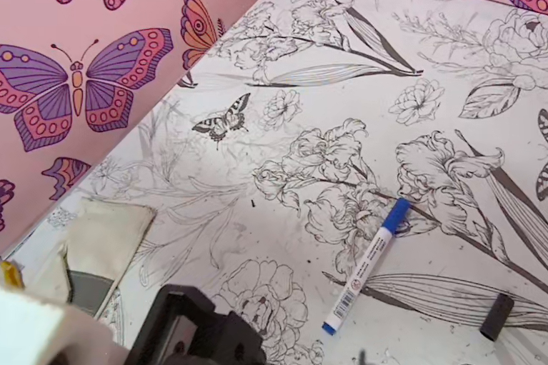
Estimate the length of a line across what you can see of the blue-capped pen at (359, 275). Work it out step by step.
True span ≈ 13.6 cm
Edges: (326, 331), (406, 199)
Apparent span = √((406 − 326)² + (331 − 199)²) = 154 px
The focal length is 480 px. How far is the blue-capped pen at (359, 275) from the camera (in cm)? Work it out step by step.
Distance = focal length × true span ÷ apparent span = 480 × 13.6 ÷ 154 = 42.4 cm
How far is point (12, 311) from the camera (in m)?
0.091
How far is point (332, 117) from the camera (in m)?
0.583
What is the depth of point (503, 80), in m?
0.527
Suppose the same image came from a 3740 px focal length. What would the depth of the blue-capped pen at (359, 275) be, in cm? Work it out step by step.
Distance = focal length × true span ÷ apparent span = 3740 × 13.6 ÷ 154 = 330.3 cm
